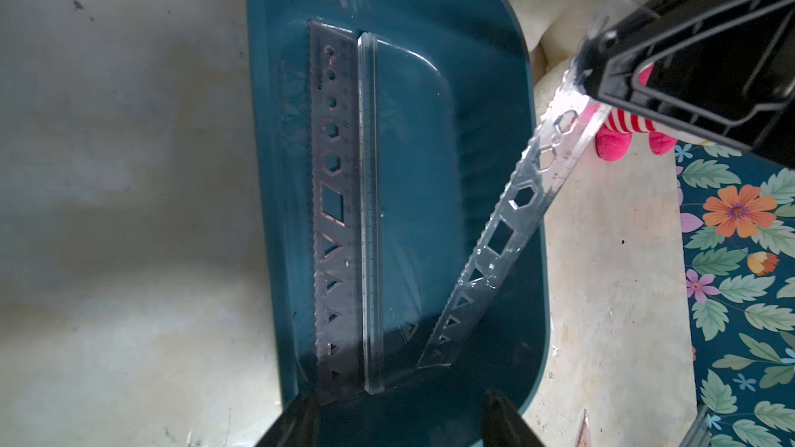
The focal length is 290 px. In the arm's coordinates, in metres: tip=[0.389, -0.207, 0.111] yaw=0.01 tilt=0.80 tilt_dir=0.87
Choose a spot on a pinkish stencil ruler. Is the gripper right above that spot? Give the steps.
Pinkish stencil ruler: pixel (334, 202)
Where the gripper would land: (317, 348)
Gap right in the picture: about 0.006 m
Gap up in the picture: about 0.080 m
Picture right, in the arm's axes = (cos(yaw), sin(yaw)) = (cos(0.01), sin(0.01)) = (1.000, 0.010)
Picture up, in the arm's axes = (-sin(yaw), cos(yaw)) = (-0.010, 1.000)
Move = gap right * picture right + gap up * picture up = 0.006 * (1.000, 0.010) + 0.080 * (-0.010, 1.000) = (0.005, 0.080) m
New position = tip + move = (0.389, -0.207) + (0.005, 0.080) = (0.394, -0.127) m
Length of the move = sqrt(0.005^2 + 0.080^2) = 0.080 m
Lined up (within 0.02 m)? 0.080 >= 0.02, so no
